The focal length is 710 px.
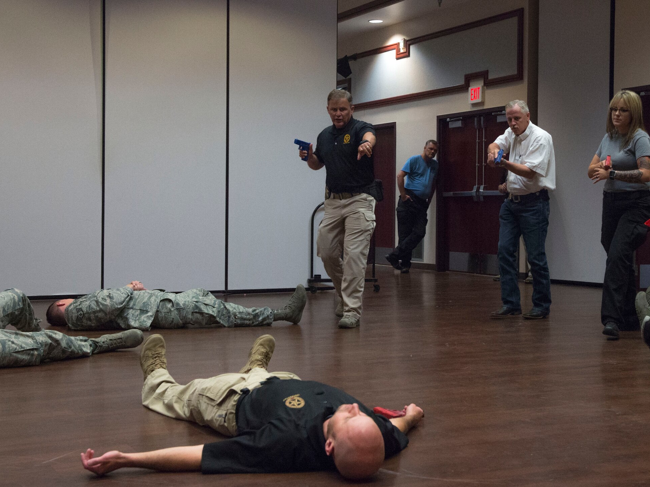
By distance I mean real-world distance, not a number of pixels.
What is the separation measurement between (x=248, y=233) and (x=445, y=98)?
13.3 ft

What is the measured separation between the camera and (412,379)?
3088 millimetres

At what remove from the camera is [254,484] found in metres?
1.87

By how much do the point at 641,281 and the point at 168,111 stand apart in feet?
16.1

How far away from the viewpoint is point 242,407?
7.12ft

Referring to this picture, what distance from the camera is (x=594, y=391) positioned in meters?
2.89

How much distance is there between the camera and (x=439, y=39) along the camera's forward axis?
9.48m

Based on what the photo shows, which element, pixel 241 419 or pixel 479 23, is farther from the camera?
pixel 479 23

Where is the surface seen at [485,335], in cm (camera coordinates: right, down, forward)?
(97, 56, 429)

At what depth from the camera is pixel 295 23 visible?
6798 mm

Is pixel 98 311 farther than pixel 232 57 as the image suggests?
No

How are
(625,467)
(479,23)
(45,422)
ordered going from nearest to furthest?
1. (625,467)
2. (45,422)
3. (479,23)

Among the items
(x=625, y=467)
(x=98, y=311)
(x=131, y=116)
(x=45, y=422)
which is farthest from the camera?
(x=131, y=116)

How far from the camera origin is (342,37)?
11.2m

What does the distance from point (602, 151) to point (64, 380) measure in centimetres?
340

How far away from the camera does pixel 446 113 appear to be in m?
9.41

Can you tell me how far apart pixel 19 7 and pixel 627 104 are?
4.69m

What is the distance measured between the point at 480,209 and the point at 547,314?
13.6 feet

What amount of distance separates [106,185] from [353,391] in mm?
4000

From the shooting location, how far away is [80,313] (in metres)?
4.23

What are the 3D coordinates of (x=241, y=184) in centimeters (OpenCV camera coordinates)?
(-77, -55, 660)

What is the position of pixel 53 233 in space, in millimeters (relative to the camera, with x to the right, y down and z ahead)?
(-2280, -85, 5968)

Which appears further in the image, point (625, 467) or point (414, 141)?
point (414, 141)
